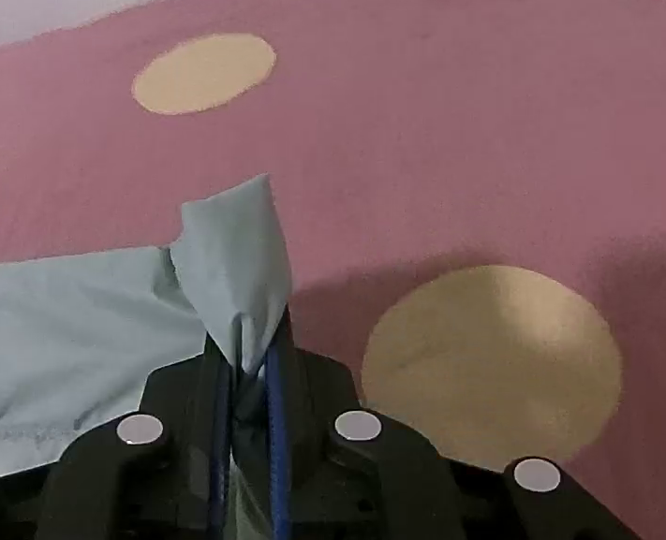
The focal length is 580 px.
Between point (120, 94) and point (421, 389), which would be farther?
point (120, 94)

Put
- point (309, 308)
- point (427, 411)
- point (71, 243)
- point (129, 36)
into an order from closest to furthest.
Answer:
point (427, 411) → point (309, 308) → point (71, 243) → point (129, 36)

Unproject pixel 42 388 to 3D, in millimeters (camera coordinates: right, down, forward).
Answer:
(-108, 50, 200)

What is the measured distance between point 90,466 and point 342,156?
27.2 centimetres

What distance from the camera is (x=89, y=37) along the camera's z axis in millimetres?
474

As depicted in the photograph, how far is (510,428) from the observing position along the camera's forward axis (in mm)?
217

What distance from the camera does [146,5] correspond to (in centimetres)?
48.9

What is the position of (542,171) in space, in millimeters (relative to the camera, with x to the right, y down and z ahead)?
(111, -47, 288)

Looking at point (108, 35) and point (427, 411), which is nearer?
point (427, 411)

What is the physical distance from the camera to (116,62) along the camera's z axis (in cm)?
43.3

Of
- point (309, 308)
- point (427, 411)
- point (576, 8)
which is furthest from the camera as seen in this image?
point (576, 8)

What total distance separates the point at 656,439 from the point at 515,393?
0.064 m

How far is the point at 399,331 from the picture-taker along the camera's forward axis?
0.252m

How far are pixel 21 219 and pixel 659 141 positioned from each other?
392 mm

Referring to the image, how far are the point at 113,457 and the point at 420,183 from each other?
0.251m

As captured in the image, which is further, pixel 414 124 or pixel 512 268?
pixel 414 124

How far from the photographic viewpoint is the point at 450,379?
9.25 inches

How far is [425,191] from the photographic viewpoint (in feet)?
0.968

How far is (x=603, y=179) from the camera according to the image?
279 millimetres

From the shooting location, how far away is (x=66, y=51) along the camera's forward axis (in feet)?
1.529

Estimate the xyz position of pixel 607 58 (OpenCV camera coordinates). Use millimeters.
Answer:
(184, -127, 331)

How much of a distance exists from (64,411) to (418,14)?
351mm
